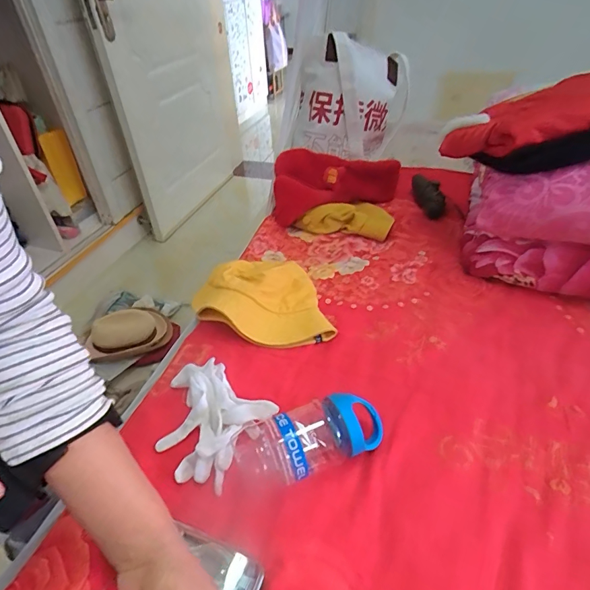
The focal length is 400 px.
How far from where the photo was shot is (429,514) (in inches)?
16.59

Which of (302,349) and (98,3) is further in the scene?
(98,3)

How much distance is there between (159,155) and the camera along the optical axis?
1.63 m

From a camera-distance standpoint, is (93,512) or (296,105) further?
(296,105)

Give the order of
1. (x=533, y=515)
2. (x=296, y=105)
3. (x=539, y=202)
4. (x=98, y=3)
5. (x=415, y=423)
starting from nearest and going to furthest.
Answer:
1. (x=533, y=515)
2. (x=415, y=423)
3. (x=539, y=202)
4. (x=296, y=105)
5. (x=98, y=3)

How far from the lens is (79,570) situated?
396 millimetres

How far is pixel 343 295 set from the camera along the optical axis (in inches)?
26.44

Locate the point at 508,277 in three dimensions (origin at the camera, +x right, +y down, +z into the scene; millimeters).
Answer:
(357, -29, 662)

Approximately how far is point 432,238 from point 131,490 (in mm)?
666

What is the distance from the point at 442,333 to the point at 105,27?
1461 mm

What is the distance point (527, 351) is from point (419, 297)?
0.563 feet

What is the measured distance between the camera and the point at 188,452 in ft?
1.60

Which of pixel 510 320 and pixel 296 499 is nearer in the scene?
pixel 296 499

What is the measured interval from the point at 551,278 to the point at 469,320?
16.0cm

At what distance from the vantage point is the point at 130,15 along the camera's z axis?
4.399ft

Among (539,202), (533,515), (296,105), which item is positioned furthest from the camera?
(296,105)

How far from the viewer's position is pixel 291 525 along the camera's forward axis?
422mm

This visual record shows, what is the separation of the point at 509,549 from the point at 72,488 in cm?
40.9

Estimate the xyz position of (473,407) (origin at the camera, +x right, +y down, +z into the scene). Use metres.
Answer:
(0.229, 0.145, 0.511)

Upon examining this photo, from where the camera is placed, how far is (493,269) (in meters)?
0.66

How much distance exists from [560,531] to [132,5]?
1728 millimetres

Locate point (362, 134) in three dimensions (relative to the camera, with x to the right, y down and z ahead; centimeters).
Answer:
(14.7, -34.9, 86.2)

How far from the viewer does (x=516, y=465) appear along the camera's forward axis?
1.504 ft
